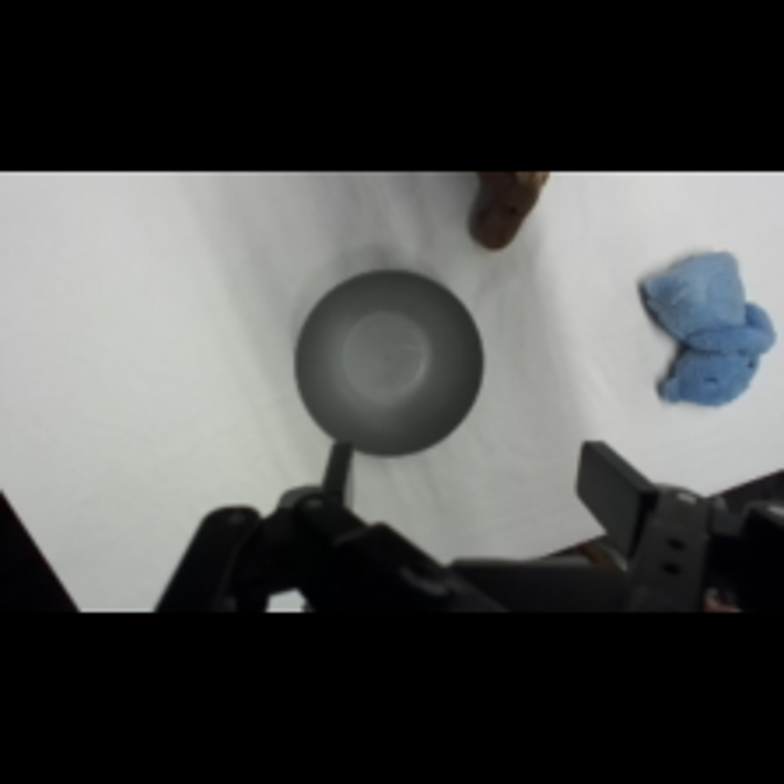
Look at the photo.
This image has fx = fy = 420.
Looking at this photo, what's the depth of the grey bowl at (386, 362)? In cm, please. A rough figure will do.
45 centimeters.

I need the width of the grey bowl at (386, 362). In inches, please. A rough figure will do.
7 inches.

